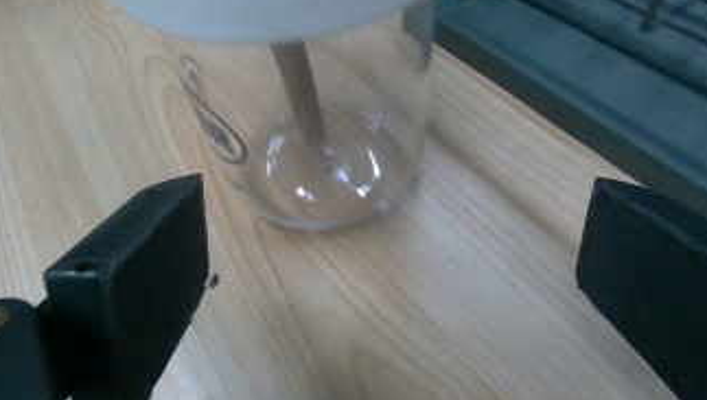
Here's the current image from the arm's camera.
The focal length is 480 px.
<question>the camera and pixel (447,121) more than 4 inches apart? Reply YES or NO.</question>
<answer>YES</answer>
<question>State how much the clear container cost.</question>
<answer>I can't tell its price from the photo.</answer>
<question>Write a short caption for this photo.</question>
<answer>Gripper approaching a clear, white-topped container</answer>
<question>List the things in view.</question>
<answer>A clear container with a white top and a stick-like piece inside, two black gripper fingers, a light wood-grain surface, and a dark bluish-green structure in the corner.</answer>
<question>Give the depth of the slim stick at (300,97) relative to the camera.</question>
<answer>4.2 inches</answer>
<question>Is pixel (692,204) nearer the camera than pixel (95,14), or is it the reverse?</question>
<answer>pixel (692,204)</answer>
